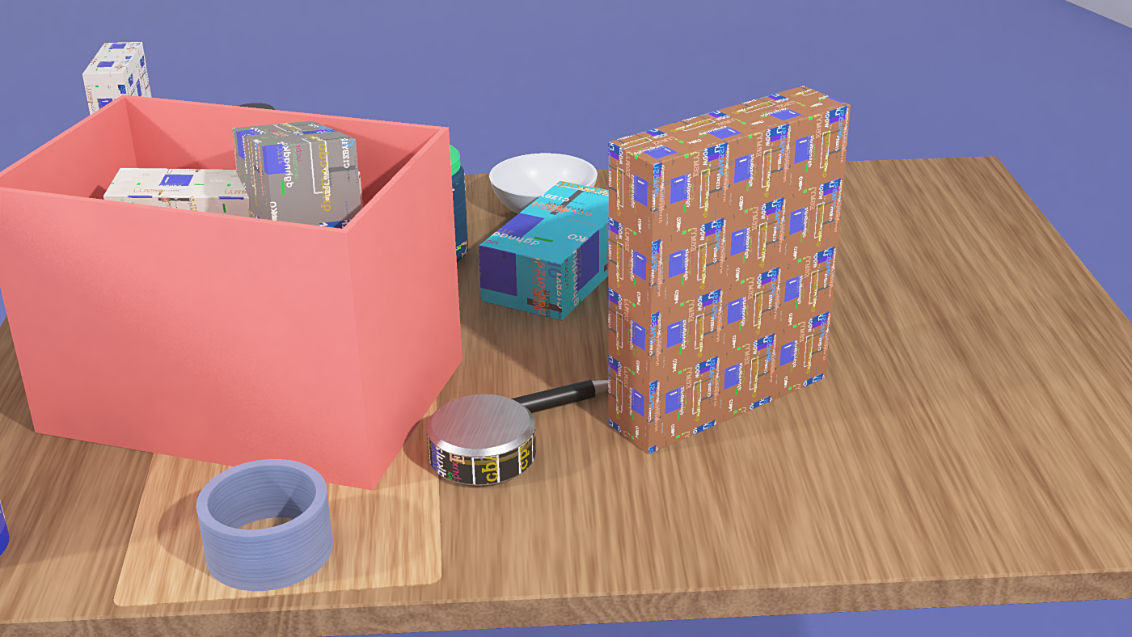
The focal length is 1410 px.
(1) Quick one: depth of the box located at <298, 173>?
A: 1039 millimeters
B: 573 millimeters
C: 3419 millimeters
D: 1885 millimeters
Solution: A
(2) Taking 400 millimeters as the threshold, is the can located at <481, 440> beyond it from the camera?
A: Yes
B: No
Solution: A
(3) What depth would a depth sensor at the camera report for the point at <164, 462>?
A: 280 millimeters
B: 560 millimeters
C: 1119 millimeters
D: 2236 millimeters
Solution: C
